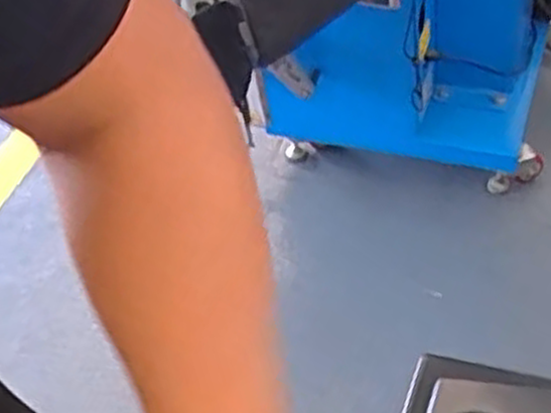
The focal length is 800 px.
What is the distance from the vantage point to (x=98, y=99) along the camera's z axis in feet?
1.005

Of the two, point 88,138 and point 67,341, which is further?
point 67,341

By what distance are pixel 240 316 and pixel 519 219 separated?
1417 millimetres

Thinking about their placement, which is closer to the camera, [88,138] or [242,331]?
[88,138]

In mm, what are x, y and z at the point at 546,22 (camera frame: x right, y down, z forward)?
(628, -430, 1814)

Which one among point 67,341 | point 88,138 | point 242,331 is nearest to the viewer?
point 88,138

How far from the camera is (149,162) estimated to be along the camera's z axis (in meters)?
0.321

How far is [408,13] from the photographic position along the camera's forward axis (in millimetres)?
1302

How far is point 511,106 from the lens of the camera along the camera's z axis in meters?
1.675

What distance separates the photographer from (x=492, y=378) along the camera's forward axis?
580mm

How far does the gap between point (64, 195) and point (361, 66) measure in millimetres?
1191

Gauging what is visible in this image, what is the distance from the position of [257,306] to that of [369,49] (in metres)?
1.141

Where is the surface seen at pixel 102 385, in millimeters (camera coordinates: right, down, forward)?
(-335, 356, 1644)

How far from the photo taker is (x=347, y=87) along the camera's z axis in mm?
1554

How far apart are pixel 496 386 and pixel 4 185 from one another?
0.397m

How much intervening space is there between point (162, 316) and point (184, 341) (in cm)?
1.5

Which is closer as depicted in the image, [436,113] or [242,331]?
[242,331]

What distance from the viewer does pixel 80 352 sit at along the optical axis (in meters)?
1.657

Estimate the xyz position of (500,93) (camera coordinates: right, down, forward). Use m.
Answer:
(0.477, -0.242, 1.666)

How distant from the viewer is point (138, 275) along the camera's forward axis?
13.58 inches

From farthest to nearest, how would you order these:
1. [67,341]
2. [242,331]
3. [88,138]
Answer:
[67,341] → [242,331] → [88,138]

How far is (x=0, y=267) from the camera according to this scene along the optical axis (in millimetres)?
1767

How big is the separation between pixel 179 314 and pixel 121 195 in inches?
2.23
